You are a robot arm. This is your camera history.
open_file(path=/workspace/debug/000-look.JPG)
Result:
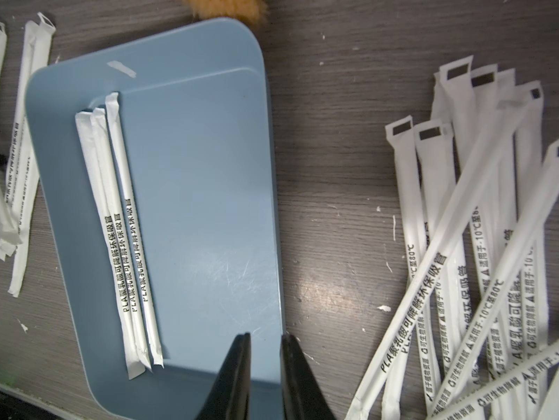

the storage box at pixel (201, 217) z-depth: 19 centimetres
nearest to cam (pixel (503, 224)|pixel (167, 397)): pixel (503, 224)
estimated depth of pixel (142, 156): 19 centimetres
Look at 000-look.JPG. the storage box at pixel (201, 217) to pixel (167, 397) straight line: 15 centimetres
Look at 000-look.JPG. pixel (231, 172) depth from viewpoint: 18 centimetres
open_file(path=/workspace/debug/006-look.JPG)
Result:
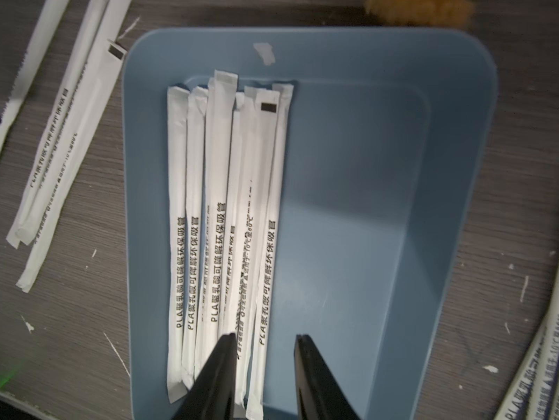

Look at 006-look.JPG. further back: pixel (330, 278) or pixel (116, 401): pixel (116, 401)
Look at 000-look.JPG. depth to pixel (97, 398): 20 centimetres
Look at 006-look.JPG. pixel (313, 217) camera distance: 16 centimetres
